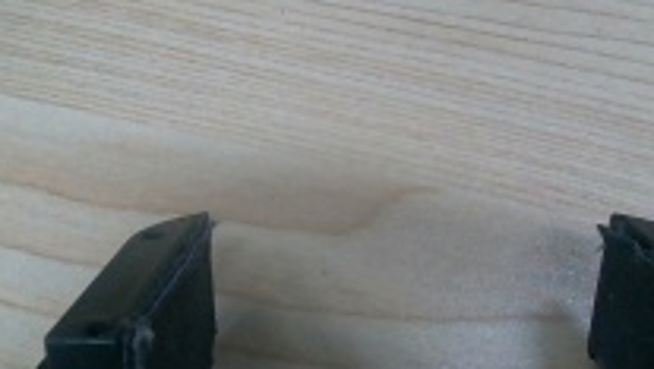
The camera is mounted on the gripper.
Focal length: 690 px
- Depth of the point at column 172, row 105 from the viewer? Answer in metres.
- About 0.136 metres.
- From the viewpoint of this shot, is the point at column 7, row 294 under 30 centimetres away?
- Yes.
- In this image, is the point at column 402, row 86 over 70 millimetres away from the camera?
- Yes.
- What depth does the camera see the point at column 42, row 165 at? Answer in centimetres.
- About 12.9 centimetres.
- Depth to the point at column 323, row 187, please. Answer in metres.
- About 0.125 metres.
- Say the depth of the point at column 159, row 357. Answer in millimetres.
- About 71 millimetres.
